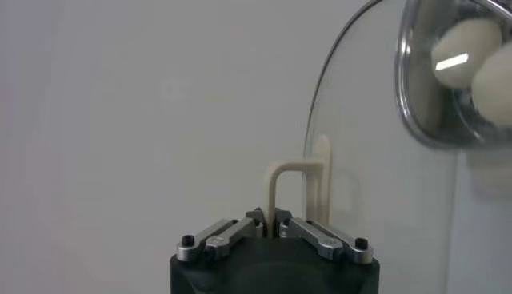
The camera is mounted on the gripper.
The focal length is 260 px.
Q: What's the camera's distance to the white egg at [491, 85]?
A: The white egg at [491, 85] has a depth from the camera of 226 mm.
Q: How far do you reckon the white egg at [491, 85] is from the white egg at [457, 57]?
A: Taking depth into account, the white egg at [491, 85] and the white egg at [457, 57] are 75 mm apart.
